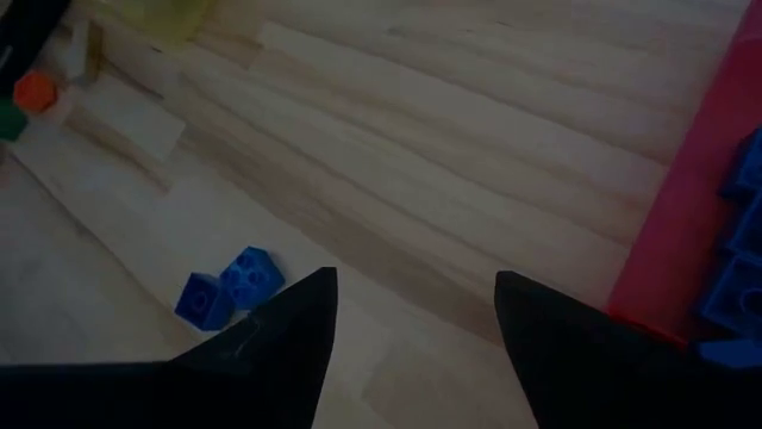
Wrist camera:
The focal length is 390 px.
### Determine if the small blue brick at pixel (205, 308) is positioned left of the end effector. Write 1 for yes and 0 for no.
1

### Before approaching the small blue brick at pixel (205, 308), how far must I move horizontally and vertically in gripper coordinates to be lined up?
It's 0.14 m left and 0.10 m down.

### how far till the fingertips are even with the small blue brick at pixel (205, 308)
I'd say 0.13 m.

